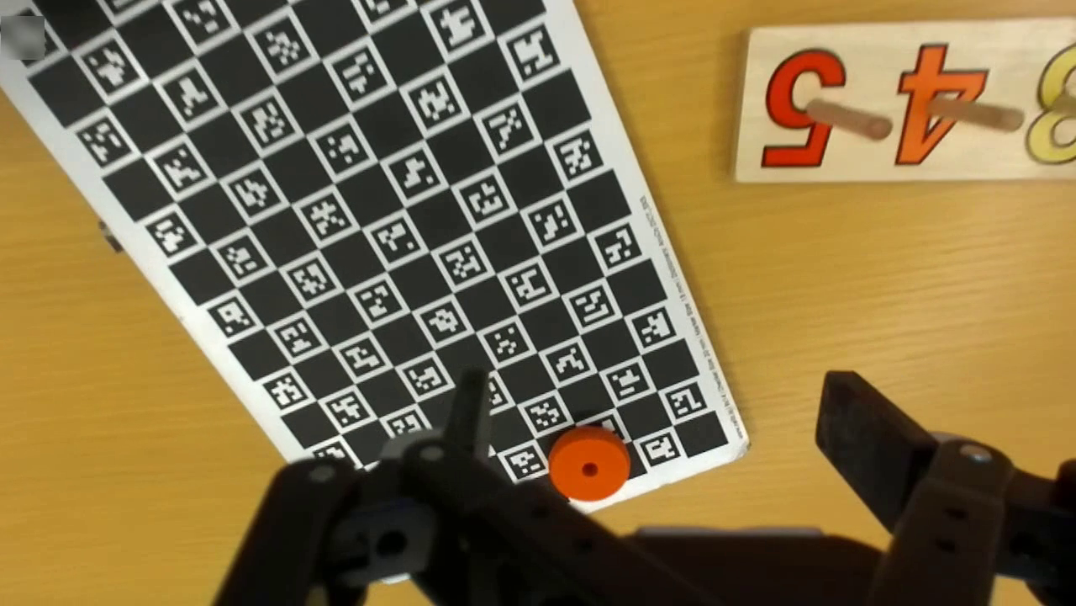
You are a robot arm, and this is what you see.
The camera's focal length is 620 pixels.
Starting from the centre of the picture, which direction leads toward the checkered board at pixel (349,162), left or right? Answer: left
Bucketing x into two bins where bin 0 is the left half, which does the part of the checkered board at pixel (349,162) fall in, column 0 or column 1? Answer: column 0
